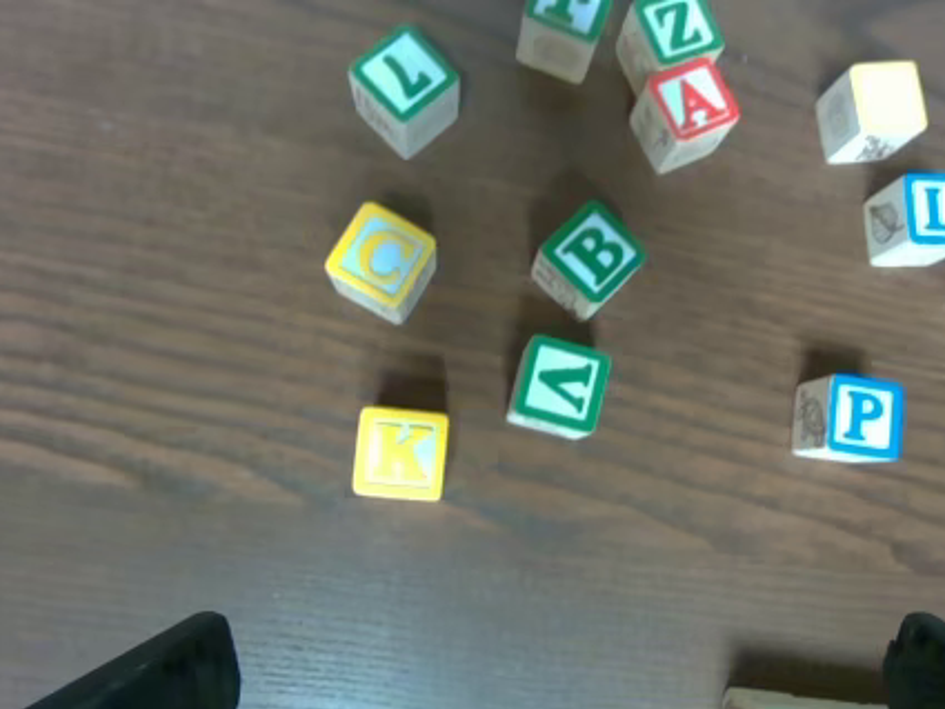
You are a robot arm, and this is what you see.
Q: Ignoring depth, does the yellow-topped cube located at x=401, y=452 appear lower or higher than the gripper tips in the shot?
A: In the shot, the yellow-topped cube located at x=401, y=452 appears higher than the gripper tips.
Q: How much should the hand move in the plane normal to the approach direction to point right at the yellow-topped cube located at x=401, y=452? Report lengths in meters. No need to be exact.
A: The gripper should go 0.05 m left and 0.05 m down.
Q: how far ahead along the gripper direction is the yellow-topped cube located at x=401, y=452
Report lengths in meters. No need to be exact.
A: 0.15 m.
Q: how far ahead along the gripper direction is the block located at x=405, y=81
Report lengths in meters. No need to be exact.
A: 0.22 m.
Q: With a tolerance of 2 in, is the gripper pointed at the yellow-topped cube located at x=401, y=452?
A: No
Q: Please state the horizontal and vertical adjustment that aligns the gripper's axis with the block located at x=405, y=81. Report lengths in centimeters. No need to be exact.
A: The sideways and vertical offset from the gripper's axis to the block located at x=405, y=81 is 6 cm left and 6 cm up.
